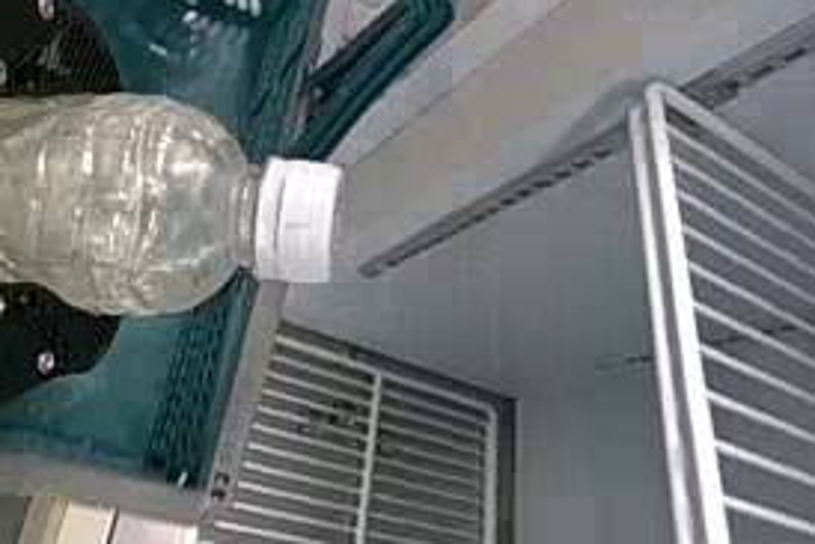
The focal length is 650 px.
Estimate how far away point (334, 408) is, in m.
0.66
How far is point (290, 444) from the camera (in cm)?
63.4
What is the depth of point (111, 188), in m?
0.14
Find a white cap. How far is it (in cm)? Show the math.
Position in the image: (301, 221)
Endpoints: (289, 281), (302, 160)
Span in the image = √((302 − 289)² + (281 − 160)²) = 122 px
Real span ≈ 2.8 cm
Distance = focal length × real span / span in the image = 650 × 2.8 / 122 = 14.9 cm
